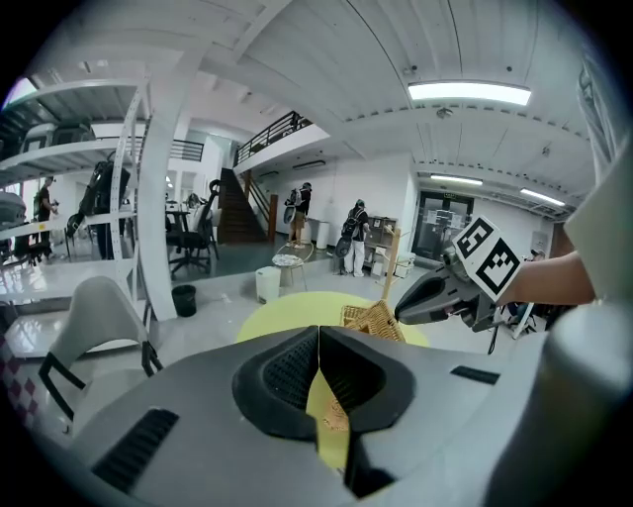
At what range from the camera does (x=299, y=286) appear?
2.283 meters

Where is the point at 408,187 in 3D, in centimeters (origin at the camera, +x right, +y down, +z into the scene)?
(201.9, -144.5, 286.3)

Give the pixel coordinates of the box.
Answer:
[375,320]

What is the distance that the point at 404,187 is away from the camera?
2.753 metres

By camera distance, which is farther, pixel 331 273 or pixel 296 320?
pixel 331 273

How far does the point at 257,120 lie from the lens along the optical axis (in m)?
4.749

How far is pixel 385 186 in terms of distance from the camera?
298.9 centimetres

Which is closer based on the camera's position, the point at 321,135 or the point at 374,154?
the point at 321,135

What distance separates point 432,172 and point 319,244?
346.0cm

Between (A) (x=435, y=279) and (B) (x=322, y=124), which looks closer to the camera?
(A) (x=435, y=279)

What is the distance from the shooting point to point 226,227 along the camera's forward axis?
11.710 feet

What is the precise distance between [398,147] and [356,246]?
233.7cm

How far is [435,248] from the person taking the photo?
4399 mm

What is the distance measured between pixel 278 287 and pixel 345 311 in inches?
59.32

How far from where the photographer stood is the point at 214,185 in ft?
5.019

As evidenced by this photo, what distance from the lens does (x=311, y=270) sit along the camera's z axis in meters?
2.706

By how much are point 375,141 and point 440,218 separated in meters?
3.589

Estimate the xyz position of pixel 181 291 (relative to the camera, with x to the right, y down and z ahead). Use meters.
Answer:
(-1.403, 0.400, 1.202)
